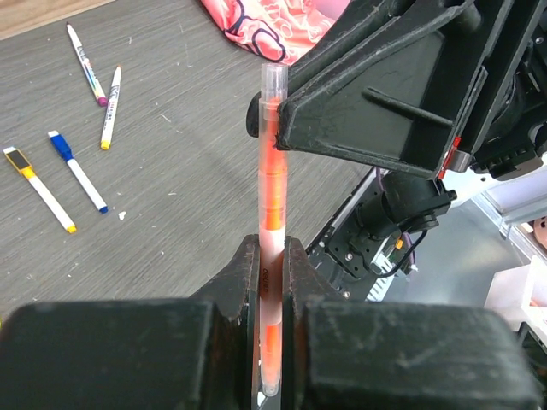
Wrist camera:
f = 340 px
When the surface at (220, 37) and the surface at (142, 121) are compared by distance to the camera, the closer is the surface at (142, 121).
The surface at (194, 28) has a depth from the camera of 54.5 centimetres.
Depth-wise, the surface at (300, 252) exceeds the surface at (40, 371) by 9.2 centimetres.
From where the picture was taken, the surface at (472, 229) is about 65.0 centimetres away.
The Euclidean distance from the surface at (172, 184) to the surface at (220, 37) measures 29.6 centimetres.
